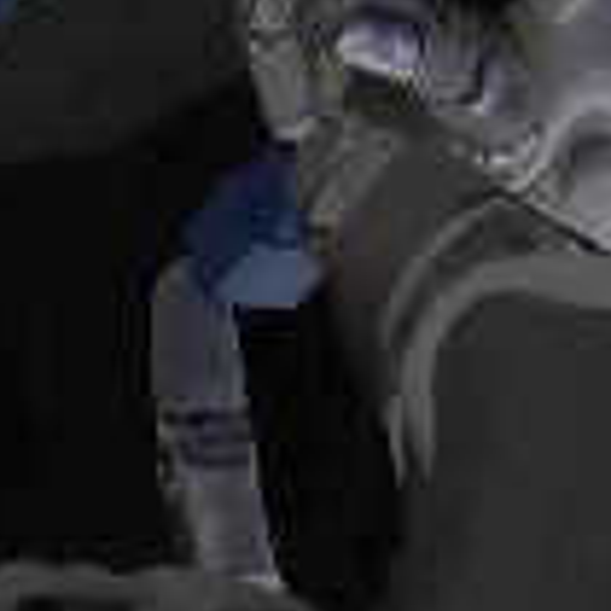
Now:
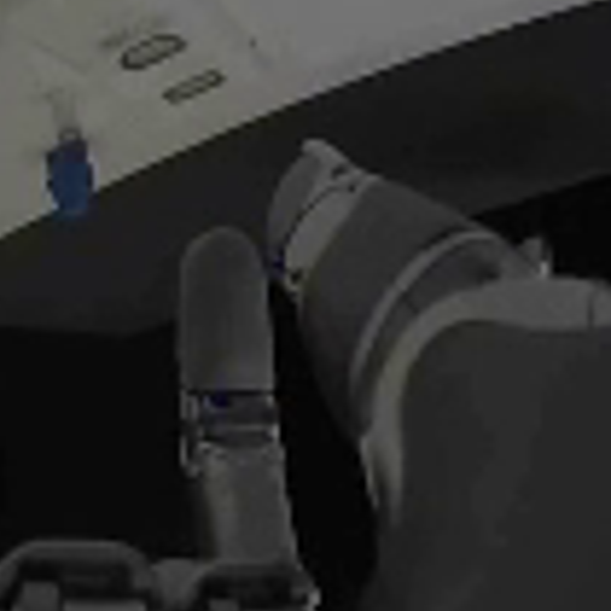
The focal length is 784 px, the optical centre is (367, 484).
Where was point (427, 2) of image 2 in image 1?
out of view
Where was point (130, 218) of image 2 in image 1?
[75, 14]
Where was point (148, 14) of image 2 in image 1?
out of view
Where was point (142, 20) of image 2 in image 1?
out of view
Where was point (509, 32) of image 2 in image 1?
out of view
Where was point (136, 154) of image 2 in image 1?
out of view
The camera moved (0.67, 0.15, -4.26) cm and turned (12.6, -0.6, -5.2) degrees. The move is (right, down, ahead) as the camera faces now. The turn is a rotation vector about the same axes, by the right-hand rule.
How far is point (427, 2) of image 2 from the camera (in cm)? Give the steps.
Same point in image 1: out of view, so can't triangulate
Depth by eye ≈ 28.7 cm
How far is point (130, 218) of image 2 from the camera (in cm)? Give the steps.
Same point in image 1: (75, 14)
Lens distortion: too large to triangulate
Depth by eye ≈ 46.2 cm
